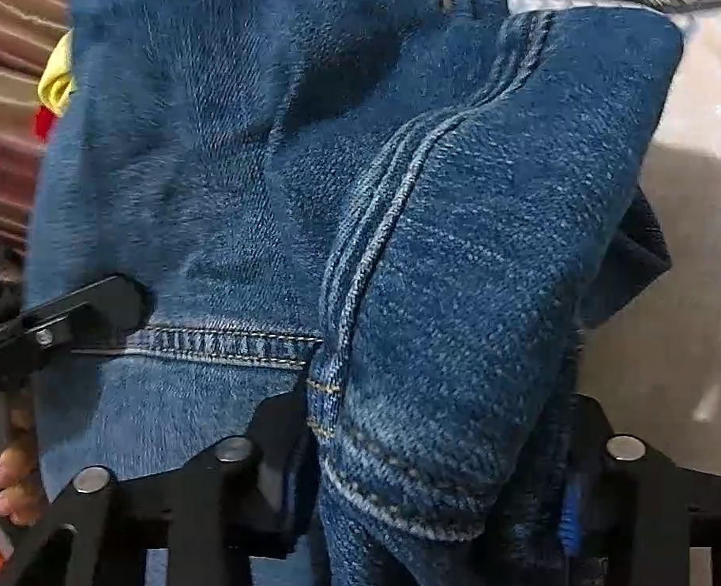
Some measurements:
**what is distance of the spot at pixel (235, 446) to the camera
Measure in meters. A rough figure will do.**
0.08

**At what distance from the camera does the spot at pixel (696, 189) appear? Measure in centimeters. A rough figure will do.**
12

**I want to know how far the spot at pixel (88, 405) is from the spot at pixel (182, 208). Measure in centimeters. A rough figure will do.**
8

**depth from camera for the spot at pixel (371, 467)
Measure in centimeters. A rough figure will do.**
7

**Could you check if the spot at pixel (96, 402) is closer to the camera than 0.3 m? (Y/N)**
Y

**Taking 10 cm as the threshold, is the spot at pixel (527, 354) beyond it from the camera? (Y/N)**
N

